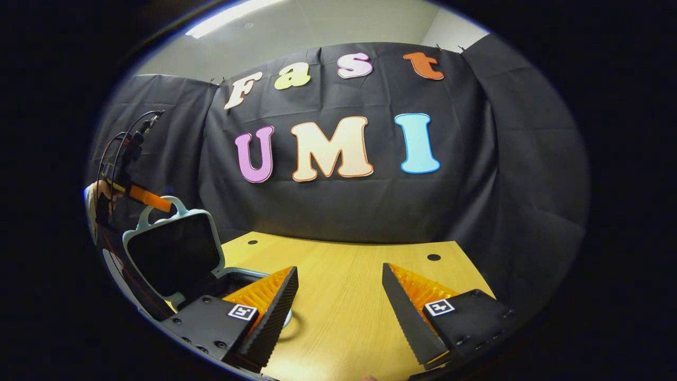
Q1. Estimate depth: the spot at column 381, row 238. Tell me briefly.
A1. Its depth is about 27.9 inches.

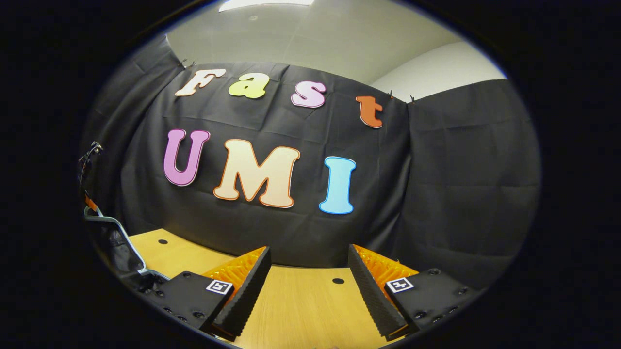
Q2. Estimate depth: the spot at column 276, row 70. Tell me briefly.
A2. Its depth is about 30.0 inches.

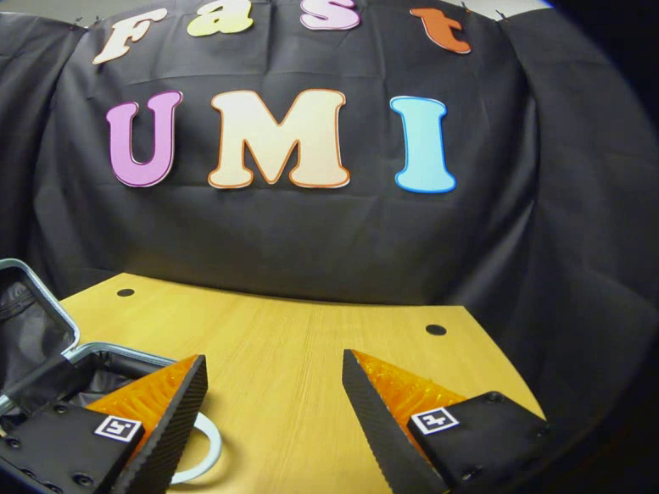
Q3. Estimate depth: the spot at column 480, row 121. Tell me briefly.
A3. Its depth is about 25.3 inches.

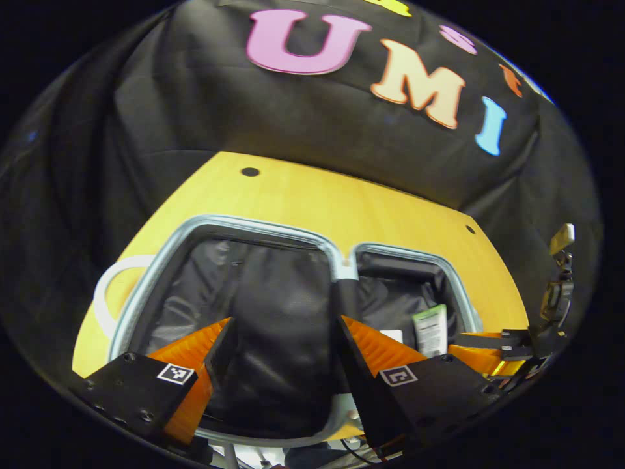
Q4. Estimate depth: the spot at column 448, row 296. Tell me briefly.
A4. Its depth is about 11.7 inches.

